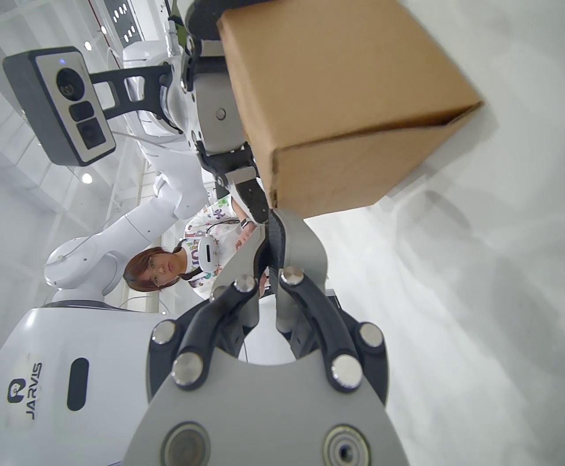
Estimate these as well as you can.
- What's the camera's distance to the surface at (84, 107), in mm?
- 123 millimeters
- Estimate the distance from the camera to the surface at (111, 419). Answer in mm.
- 263 millimeters
- Farther one, the surface at (104, 347) or the surface at (267, 236)?
- The surface at (104, 347)
